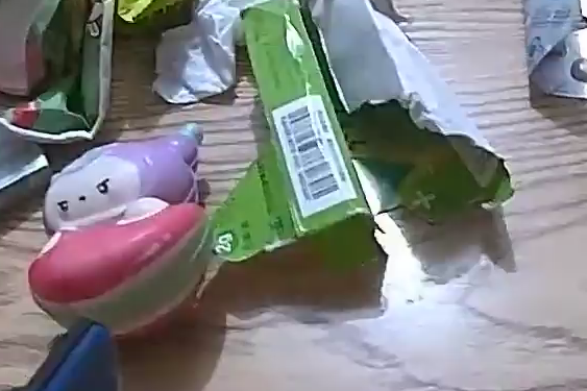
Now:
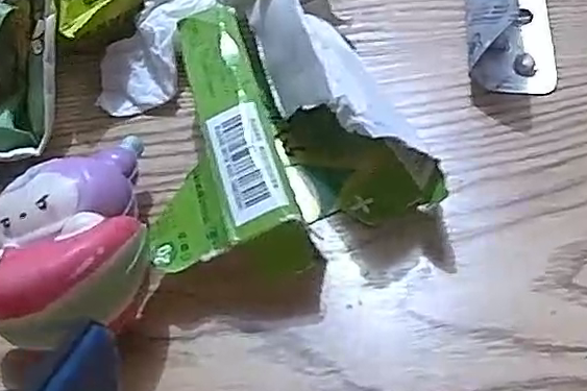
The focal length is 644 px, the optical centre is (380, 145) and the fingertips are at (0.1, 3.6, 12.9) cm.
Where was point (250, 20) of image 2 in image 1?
[313, 13]
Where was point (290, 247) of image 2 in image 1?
[356, 240]
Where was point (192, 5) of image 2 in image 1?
out of view
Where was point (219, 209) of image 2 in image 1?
[285, 199]
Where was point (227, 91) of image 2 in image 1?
[294, 82]
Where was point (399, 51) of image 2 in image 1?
[459, 51]
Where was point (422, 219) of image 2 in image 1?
[483, 217]
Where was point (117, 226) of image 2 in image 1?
[181, 213]
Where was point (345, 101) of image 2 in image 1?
[416, 98]
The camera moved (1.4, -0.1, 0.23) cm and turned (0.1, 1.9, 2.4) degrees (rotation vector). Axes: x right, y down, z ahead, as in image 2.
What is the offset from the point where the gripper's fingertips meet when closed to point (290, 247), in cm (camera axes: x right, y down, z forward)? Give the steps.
Same point in image 1: (356, 240)
Lens distortion: small
With the camera's turn undone = (356, 240) rotated by (-0.1, -1.9, -2.4) degrees = (339, 243)
Parallax in x = 339 - 290 = 49 px
Pixels from centre = 339 - 380 = -41 px
Depth = (focal length * move right - pixels from centre * move ahead) / parallax = (644 * 1.4 - (-41) * 0.23) / 49 = (901.6 - (-9.43)) / 49 = 911.03 / 49 = 18.6 cm
Right of the camera = (x - centre x) * depth / focal length = (290 - 380) * 18.6 / 644 = -2.6 cm
Down from the camera = (y - centre y) * depth / focal length = (247 - 145) * 18.6 / 644 = 2.9 cm
From the fingertips = (right, down, depth) - fingertips = (-2.6, 2.9, 18.6) - (0.1, 3.6, 12.9) = (-2.7, -0.7, 5.7) cm
Would closing now pinch that exact spot? no
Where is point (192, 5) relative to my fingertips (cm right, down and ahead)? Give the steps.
Same point in image 1: out of view, so can't triangulate
Depth: about 25.5 cm
Right of the camera: about -7.8 cm
Down from the camera: about -5.8 cm
From the fingertips = (right, down, depth) - fingertips = (-7.8, -5.8, 25.5) - (0.1, 3.6, 12.9) = (-7.9, -9.4, 12.6) cm
Would closing now pinch that exact spot? no
